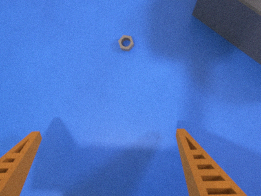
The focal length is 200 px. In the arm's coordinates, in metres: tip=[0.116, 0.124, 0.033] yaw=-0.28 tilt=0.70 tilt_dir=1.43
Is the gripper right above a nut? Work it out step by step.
Nut: pixel (124, 38)
Where the gripper would land, going straight down: (113, 132)
Error right in the image ≈ 0.009 m
Error up in the image ≈ 0.065 m
Image right, in the arm's axes = (cos(yaw), sin(yaw)) = (cos(-0.28), sin(-0.28)) = (0.961, -0.276)
Image up, in the arm's axes = (-sin(yaw), cos(yaw)) = (0.276, 0.961)
Move = error right × image right + error up × image up = 0.009 × (0.961, -0.276) + 0.065 × (0.276, 0.961) = (0.027, 0.060) m
Target = tip + move = (0.116, 0.124) + (0.027, 0.060) = (0.143, 0.184) m
Distance to move = √(0.027² + 0.060²) = 0.066 m
Lined up (within 0.02 m)? 0.066 ≥ 0.02, so no
